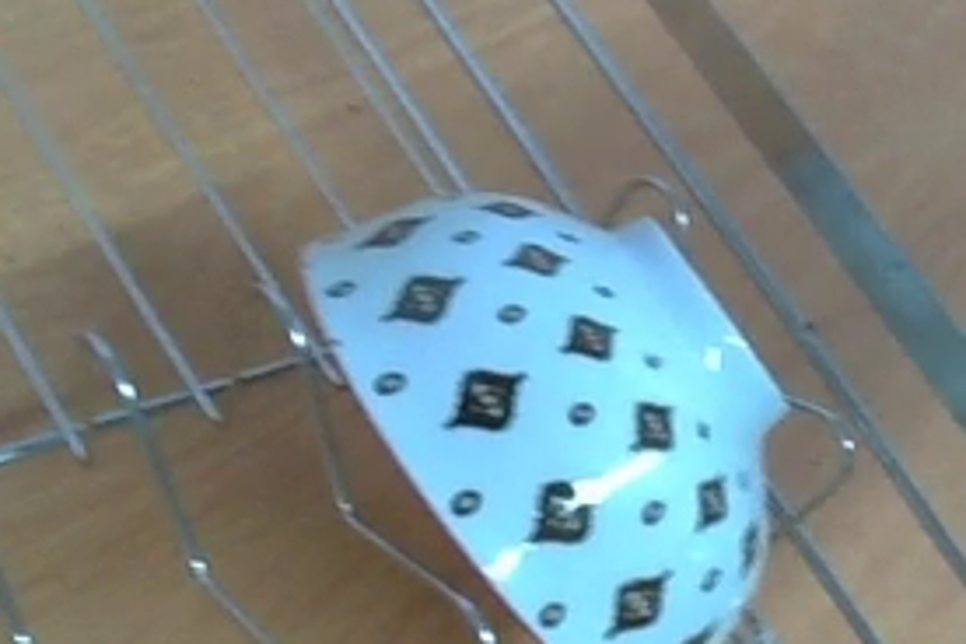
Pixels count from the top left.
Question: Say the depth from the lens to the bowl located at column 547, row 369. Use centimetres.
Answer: 23.0 cm

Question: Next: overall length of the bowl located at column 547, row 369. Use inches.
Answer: 3.8 in

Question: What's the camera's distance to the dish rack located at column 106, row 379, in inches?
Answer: 12.4 in

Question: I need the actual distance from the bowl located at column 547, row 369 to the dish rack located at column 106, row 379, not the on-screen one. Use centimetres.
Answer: 13.6 cm

